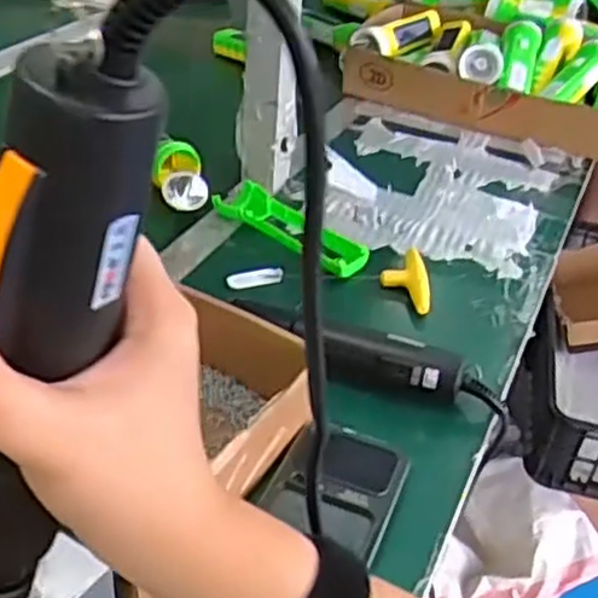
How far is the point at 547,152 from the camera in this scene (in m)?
0.967

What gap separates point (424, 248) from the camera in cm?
80.5

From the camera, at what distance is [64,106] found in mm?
204

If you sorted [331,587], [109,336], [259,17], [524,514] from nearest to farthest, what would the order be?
[109,336], [331,587], [259,17], [524,514]

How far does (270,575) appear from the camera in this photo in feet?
0.897

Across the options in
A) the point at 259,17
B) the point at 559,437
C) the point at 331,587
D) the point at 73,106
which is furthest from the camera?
the point at 559,437

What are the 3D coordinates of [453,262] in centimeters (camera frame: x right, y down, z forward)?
(14.8, -3.5, 79.1)

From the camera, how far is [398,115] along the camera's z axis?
1057mm

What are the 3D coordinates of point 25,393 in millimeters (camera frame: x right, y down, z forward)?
(-73, 25, 229)

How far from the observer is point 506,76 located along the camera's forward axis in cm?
99.2

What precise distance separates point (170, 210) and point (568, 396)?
0.794 meters

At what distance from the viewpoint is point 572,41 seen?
3.521 feet

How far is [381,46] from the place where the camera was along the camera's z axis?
1.040m

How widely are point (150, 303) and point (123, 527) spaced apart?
68 mm

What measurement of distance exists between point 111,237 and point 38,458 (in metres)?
0.065

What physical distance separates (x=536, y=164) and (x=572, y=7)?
342 millimetres

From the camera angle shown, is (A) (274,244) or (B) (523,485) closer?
(A) (274,244)

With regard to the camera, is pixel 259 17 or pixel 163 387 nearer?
pixel 163 387

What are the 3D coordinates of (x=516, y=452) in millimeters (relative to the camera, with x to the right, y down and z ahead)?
(335, 237, 1269)

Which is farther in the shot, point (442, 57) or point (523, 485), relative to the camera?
point (523, 485)

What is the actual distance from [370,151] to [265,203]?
19.8 centimetres

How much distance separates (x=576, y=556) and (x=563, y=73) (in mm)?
712

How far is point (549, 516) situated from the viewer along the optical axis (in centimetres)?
123.5
